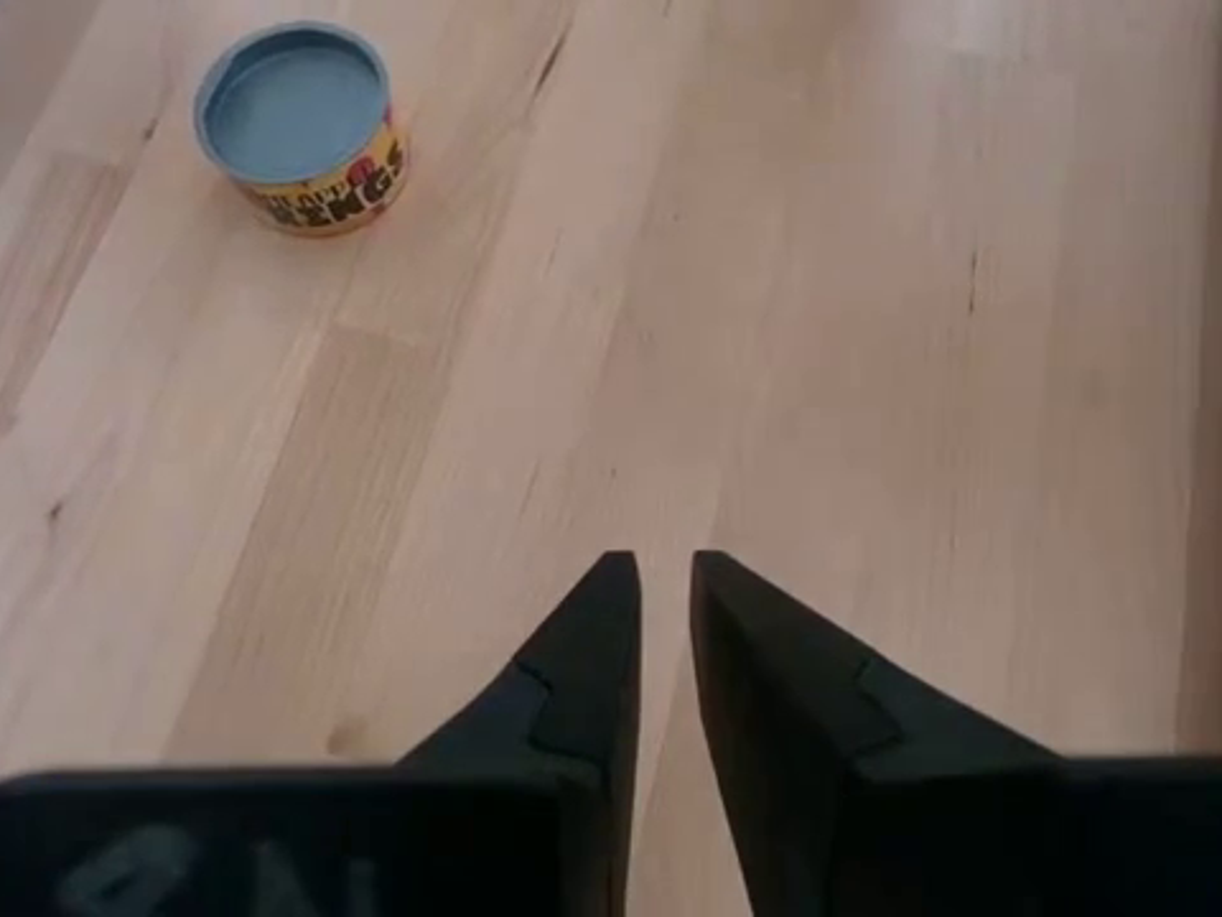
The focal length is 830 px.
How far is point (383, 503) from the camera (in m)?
0.259
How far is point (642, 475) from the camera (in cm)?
26.0
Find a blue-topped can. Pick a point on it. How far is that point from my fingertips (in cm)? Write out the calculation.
Where the fingertips would meet: at (673, 598), depth: about 10.9 cm
Blue-topped can: at (304, 126), depth: about 27.4 cm
Ahead = object depth - fingertip depth = 27.4 - 10.9 = 16.5 cm
Right of the fingertips: about -10.7 cm
Down from the fingertips: about -13.0 cm
Distance = sqrt(ahead^2 + right^2 + down^2) = sqrt(16.5^2 + (-10.7)^2 + (-13.0)^2) = 23.6 cm
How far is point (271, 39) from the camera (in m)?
0.276
